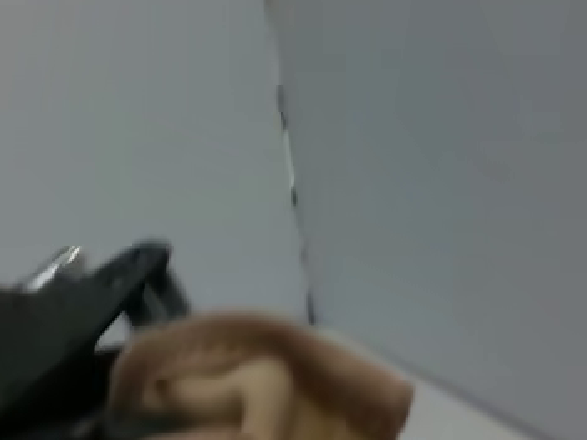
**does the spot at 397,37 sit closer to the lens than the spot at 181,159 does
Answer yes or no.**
yes

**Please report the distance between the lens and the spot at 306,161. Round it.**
approx. 86cm

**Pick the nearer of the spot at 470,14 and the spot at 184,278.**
the spot at 470,14

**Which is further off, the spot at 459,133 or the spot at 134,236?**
the spot at 134,236

